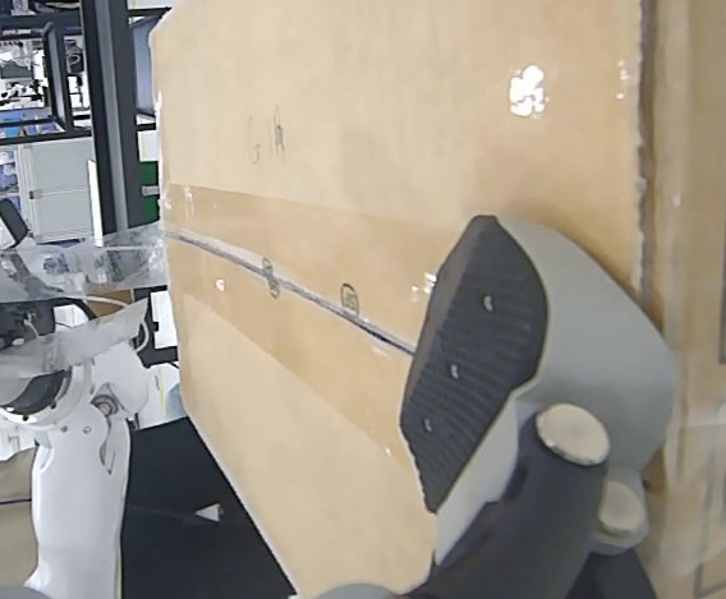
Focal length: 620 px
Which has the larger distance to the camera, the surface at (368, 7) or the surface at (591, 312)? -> The surface at (368, 7) sits farther back.
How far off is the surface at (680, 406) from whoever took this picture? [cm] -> Close to 9.9 cm.
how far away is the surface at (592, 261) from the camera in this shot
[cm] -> I'd say 9.6 cm.
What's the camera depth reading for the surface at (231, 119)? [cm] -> That's 22.0 cm.
